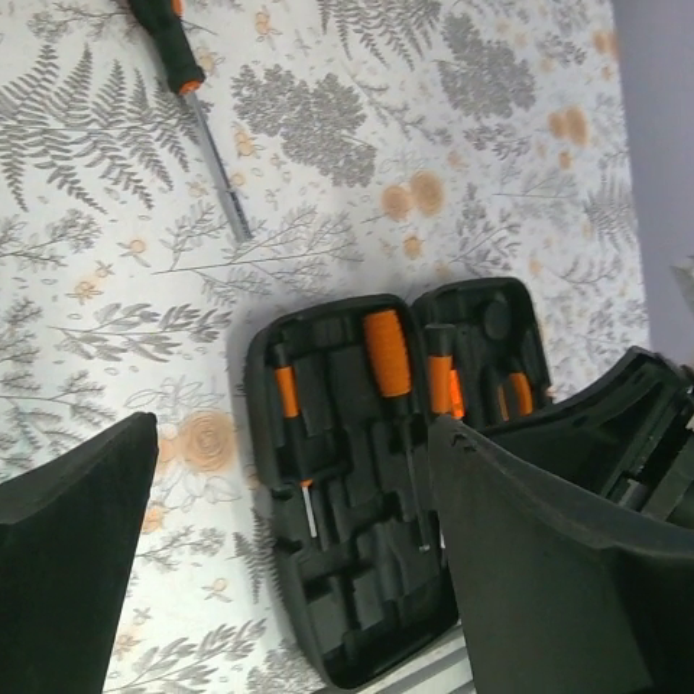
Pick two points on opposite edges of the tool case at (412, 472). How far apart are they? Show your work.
Actual span ≈ 25.3 cm
Endpoints: (379, 296), (442, 632)
Apparent span = √((442 - 379)² + (632 - 296)²) = 342 px
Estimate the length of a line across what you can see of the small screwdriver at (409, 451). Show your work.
Actual span ≈ 18.4 cm
Endpoints: (378, 311), (430, 545)
Apparent span = √((430 - 378)² + (545 - 311)²) = 240 px
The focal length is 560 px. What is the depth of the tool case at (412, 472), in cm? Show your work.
Depth = focal length × actual span / apparent span = 560 × 25.3 / 342 = 41.4 cm
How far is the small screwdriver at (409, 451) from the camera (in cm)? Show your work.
Depth = focal length × actual span / apparent span = 560 × 18.4 / 240 = 42.9 cm
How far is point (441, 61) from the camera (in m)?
0.513
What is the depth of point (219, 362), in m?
0.363
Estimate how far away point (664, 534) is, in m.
0.073
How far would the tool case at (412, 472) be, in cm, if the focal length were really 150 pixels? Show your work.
Depth = focal length × actual span / apparent span = 150 × 25.3 / 342 = 11.1 cm
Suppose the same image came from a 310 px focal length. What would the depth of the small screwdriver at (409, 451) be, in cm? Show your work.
Depth = focal length × actual span / apparent span = 310 × 18.4 / 240 = 23.8 cm
